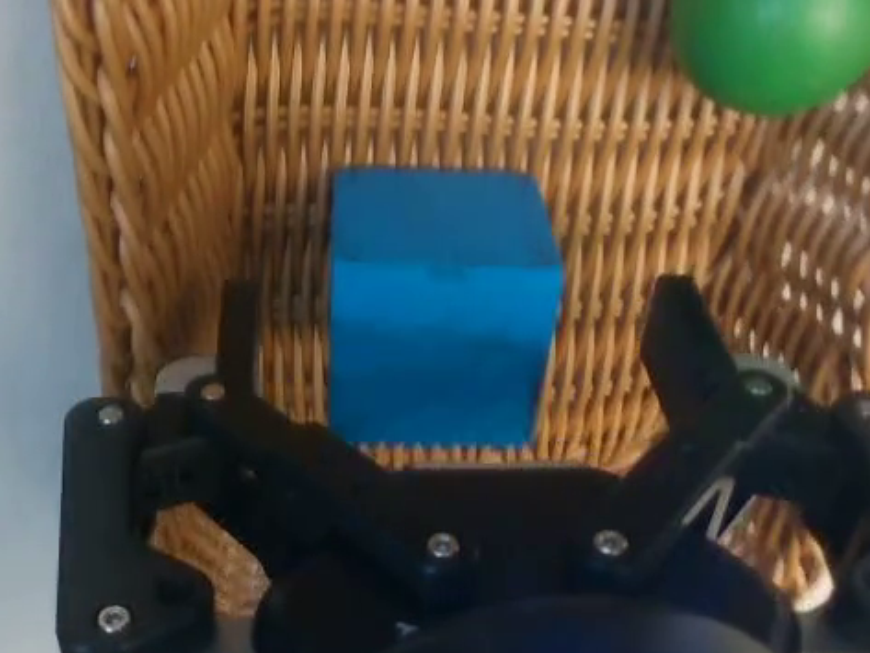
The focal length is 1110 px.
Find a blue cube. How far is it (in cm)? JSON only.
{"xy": [436, 304], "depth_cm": 23.7}
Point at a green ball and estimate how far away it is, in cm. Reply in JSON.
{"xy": [778, 46], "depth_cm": 21.9}
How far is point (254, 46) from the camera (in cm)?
25.7
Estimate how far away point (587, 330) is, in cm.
30.4
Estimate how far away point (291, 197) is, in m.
0.281
